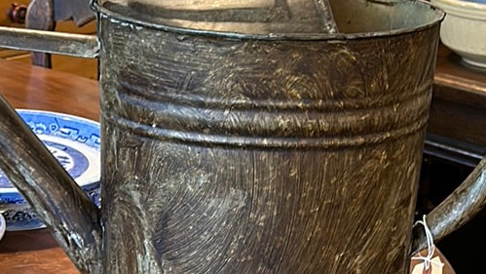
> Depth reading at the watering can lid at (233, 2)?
1.39 m
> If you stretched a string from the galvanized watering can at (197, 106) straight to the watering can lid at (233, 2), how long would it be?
0.10 m
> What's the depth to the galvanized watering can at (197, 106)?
1.34 m
